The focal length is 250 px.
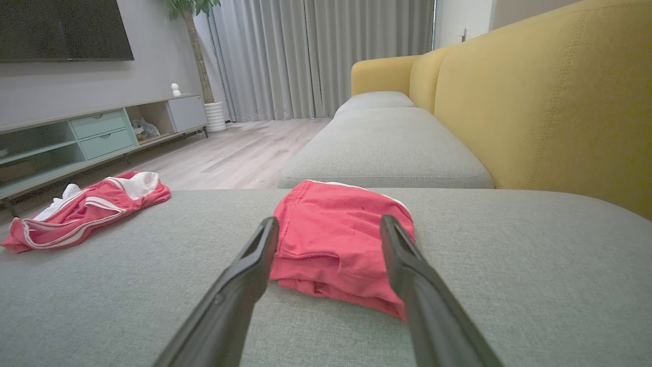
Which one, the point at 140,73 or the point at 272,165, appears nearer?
the point at 272,165

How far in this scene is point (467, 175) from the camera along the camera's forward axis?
0.59 metres

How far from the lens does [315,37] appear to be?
10.606 feet

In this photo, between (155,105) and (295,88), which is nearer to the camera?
(155,105)

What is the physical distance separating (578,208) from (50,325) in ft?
2.20

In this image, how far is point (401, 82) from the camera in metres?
2.51

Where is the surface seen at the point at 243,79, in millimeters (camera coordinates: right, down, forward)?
(-1206, -1799, 3623)

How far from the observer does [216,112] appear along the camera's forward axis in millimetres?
3156

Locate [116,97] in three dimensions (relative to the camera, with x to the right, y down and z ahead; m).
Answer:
(-1.938, -0.981, 2.252)

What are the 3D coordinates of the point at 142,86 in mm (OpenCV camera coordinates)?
(-1866, -1186, 2491)

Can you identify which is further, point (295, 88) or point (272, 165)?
point (295, 88)

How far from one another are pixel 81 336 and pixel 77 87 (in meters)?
2.70

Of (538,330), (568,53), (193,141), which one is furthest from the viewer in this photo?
(193,141)

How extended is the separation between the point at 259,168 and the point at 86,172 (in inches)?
63.23

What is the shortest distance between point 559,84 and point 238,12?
3980mm

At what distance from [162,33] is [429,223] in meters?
3.60

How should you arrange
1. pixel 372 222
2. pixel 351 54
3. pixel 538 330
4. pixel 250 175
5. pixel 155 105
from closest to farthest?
pixel 538 330 < pixel 372 222 < pixel 250 175 < pixel 155 105 < pixel 351 54

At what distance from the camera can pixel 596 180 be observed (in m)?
0.47

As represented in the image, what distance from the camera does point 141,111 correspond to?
8.098 ft

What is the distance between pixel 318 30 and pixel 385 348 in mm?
3801

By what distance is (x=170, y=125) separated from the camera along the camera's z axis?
2.48 m

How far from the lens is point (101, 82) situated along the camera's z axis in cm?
212.0

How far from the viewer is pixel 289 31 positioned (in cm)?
325.1
